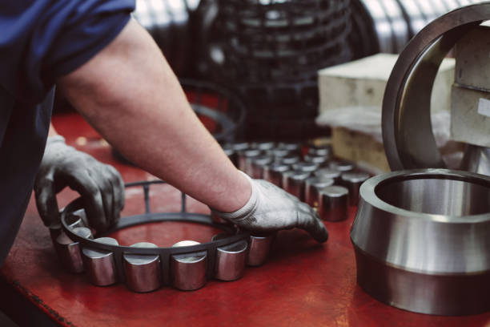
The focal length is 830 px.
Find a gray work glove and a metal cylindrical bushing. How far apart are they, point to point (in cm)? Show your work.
Gray work glove: pixel (275, 211), depth ≈ 128.5 cm
Metal cylindrical bushing: pixel (188, 268), depth ≈ 123.9 cm
Offset across the image ≈ 15.5 cm
Depth offset = 128.5 - 123.9 = 4.6 cm
Total distance = sqrt(offset across the image^2 + depth offset^2) = sqrt(15.5^2 + 4.6^2) = 16.2 cm
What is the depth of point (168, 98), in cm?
108.8
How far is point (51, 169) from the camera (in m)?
1.423
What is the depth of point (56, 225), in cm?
138.6
